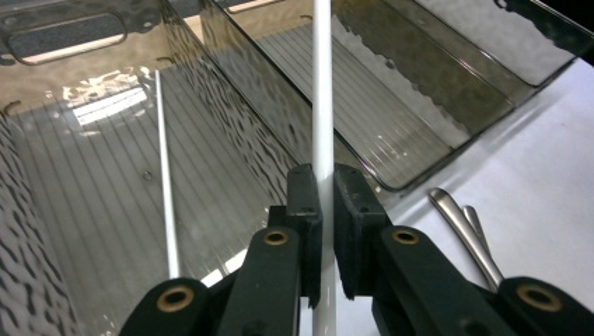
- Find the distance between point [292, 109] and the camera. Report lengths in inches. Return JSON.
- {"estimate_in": 9.2}
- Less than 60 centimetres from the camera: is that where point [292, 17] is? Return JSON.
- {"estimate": true}
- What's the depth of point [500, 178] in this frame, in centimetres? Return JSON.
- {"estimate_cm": 30.0}
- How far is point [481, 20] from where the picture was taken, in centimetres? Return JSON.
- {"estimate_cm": 39.8}
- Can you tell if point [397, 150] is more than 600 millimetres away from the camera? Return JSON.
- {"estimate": false}
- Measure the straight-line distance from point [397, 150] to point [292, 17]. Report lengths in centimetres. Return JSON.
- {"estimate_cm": 21.0}
